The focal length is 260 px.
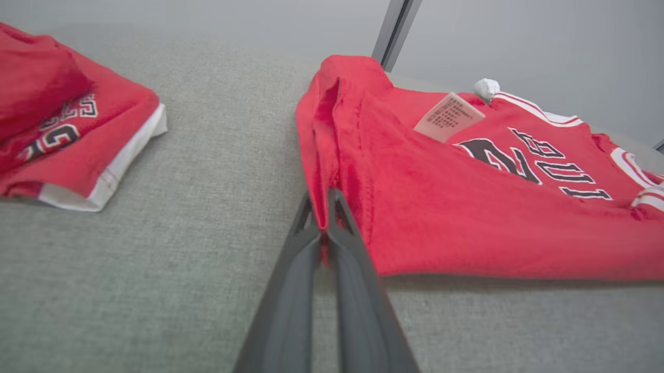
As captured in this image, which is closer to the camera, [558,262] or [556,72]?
[558,262]

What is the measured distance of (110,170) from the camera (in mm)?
126

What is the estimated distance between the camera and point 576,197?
19.6 centimetres

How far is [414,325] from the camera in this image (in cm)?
12.3

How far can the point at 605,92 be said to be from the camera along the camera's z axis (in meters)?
0.683

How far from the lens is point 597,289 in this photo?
0.163m

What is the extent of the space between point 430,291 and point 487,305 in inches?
1.35

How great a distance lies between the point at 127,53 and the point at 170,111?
0.120m

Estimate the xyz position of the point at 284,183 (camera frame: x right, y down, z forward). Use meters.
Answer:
(-0.030, 0.002, 0.160)

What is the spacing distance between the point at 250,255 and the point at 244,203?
32mm

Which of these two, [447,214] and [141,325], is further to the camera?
[447,214]

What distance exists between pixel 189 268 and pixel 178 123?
4.31 inches

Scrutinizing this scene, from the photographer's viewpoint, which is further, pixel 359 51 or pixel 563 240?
pixel 359 51

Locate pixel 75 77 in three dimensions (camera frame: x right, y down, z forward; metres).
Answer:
(-0.151, -0.060, 0.142)

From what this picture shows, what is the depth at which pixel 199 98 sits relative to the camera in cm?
20.3

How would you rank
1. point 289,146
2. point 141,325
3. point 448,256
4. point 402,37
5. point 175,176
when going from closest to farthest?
1. point 141,325
2. point 448,256
3. point 175,176
4. point 289,146
5. point 402,37

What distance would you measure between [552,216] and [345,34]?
1.825ft

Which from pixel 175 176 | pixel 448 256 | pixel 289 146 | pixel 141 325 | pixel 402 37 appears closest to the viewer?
pixel 141 325

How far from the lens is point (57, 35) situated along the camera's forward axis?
0.833 feet

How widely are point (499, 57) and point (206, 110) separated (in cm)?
72.0

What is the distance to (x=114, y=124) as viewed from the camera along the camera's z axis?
0.137 meters

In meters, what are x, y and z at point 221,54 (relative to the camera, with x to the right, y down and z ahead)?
(-0.122, -0.137, 0.276)

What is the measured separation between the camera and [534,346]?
13.0 cm
